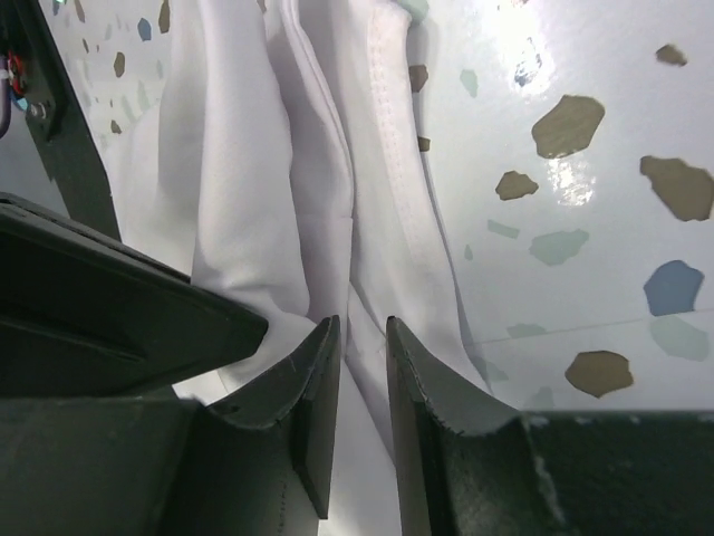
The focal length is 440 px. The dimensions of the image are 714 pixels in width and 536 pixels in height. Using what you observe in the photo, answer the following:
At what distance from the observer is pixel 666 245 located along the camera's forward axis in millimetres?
108

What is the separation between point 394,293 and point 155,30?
200mm

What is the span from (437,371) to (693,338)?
6.8cm

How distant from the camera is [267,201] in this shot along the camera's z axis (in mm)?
142

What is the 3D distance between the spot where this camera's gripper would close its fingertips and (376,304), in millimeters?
30

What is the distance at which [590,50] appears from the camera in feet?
0.35

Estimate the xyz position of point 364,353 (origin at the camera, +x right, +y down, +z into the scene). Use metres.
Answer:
(-0.001, 0.033, 0.185)

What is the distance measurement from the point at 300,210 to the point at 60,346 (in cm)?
9.3

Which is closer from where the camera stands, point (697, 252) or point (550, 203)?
point (697, 252)

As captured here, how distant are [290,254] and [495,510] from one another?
0.12m

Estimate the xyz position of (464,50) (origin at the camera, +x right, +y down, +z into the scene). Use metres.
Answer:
(0.029, -0.066, 0.128)

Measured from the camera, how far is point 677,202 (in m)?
0.10

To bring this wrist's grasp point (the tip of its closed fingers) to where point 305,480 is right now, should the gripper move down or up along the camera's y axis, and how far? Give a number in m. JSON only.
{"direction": "down", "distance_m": 0.020}

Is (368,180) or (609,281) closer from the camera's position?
(609,281)

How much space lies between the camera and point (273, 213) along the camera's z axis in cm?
14.5

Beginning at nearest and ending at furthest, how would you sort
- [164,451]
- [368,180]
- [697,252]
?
[164,451], [697,252], [368,180]

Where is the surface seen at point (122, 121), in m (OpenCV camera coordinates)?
(-0.167, -0.105, 0.297)

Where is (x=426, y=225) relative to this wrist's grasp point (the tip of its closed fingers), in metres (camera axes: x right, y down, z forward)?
(0.022, -0.035, 0.001)

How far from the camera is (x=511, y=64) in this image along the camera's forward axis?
4.73 inches

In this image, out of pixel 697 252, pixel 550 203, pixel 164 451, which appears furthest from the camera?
pixel 550 203

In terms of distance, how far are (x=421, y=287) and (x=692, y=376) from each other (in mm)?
82

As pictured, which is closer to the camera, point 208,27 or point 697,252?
point 697,252

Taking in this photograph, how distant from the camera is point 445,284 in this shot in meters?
0.15

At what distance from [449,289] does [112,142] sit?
0.29 m

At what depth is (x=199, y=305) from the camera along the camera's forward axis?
12.8 cm

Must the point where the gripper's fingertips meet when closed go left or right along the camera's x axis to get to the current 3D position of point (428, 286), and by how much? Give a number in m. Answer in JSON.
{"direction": "right", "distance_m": 0.024}

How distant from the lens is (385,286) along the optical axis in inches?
6.75
